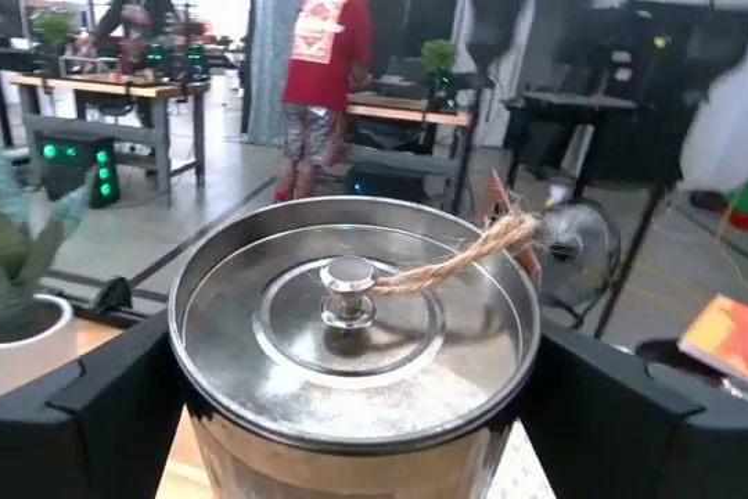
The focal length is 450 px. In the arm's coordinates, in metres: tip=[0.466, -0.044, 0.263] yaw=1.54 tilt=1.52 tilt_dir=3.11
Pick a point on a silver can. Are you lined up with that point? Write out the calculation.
Silver can: at (355, 386)
Spot straight below the gripper: (351, 323)
Gap right in the picture ≈ -0.002 m
Gap up in the picture ≈ -0.026 m
Picture right, in the arm's axes = (cos(yaw), sin(yaw)) = (cos(1.54), sin(1.54)) = (0.031, 1.000)
Picture up, in the arm's axes = (-sin(yaw), cos(yaw)) = (-1.000, 0.031)
Move = gap right × picture right + gap up × picture up = -0.002 × (0.031, 1.000) + (-0.026) × (-1.000, 0.031) = (0.026, -0.003) m
Target = tip + move = (0.466, -0.044) + (0.026, -0.003) = (0.492, -0.047) m
Length of the move = √(0.026² + (-0.003)²) = 0.026 m
Lined up (within 0.02 m)? 0.026 ≥ 0.02, so no
